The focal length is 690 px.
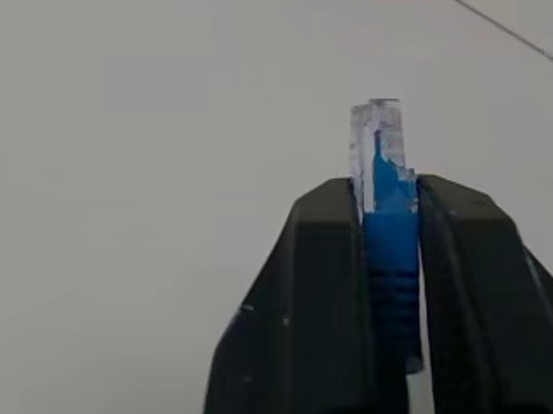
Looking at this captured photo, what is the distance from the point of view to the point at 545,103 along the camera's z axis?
19.3 cm

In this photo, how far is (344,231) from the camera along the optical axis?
7.4 centimetres

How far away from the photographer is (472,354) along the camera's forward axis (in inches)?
2.56

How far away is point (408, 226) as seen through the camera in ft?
0.286

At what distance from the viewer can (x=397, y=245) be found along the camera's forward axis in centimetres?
8.7

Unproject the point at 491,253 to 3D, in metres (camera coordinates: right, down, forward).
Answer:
(0.023, 0.005, 0.072)

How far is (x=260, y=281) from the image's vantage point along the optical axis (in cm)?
7.5

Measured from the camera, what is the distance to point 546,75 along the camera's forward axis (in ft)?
0.651

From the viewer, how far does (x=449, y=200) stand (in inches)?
3.28

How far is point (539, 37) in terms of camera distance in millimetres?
206
